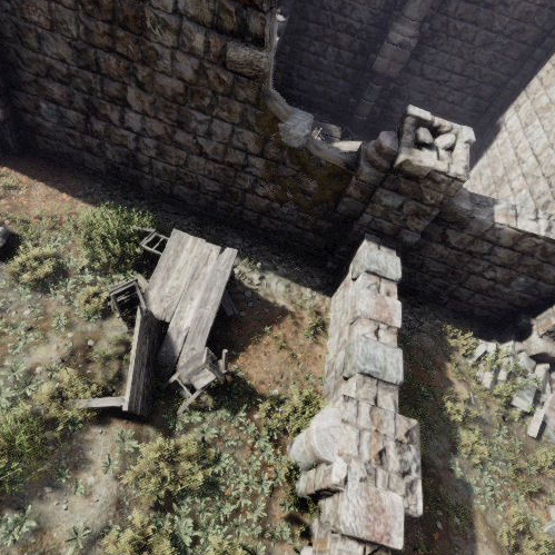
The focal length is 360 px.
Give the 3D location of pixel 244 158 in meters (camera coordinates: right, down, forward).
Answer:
(-0.75, -2.51, 7.76)

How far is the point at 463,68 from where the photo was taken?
558 inches

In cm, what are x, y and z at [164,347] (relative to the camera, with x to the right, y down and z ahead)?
(-208, 129, 625)

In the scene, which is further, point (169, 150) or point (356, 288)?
point (169, 150)

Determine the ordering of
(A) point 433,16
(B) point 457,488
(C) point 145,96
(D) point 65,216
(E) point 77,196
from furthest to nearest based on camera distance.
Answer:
(A) point 433,16 → (E) point 77,196 → (D) point 65,216 → (C) point 145,96 → (B) point 457,488

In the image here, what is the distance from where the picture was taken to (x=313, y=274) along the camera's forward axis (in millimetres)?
9102

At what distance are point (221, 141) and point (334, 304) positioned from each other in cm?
432

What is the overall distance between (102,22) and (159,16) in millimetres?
1104

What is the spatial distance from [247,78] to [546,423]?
9546mm

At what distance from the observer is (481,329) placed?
9.84 meters

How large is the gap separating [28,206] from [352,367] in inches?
297

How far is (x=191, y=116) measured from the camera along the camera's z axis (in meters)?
7.28

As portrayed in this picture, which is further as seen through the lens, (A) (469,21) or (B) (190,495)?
(A) (469,21)

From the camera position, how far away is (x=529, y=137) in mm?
12122

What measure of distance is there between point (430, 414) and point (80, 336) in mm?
7031

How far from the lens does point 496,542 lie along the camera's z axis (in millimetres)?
6150

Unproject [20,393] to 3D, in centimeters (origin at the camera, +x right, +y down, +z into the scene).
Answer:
(-394, 178, 506)

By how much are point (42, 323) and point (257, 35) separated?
20.0 ft

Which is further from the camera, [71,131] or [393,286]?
[71,131]

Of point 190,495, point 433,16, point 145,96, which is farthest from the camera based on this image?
point 433,16

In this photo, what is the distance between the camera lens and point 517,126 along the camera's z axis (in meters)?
13.0

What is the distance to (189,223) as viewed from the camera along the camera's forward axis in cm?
871

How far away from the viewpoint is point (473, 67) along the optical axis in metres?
14.1
